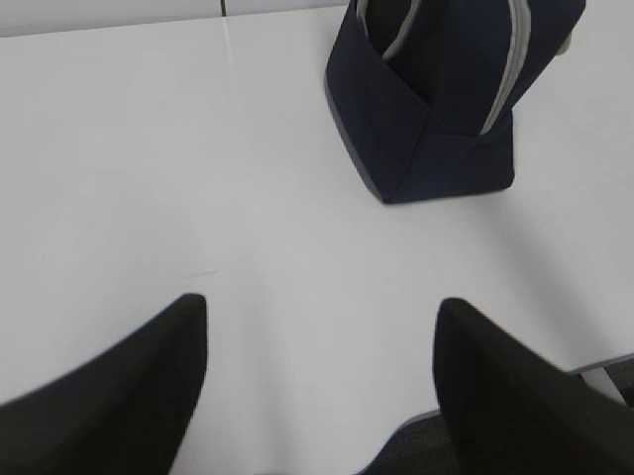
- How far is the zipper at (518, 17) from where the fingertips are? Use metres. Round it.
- 0.33 metres
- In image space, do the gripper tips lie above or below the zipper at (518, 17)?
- below
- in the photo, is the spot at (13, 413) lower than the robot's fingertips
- yes
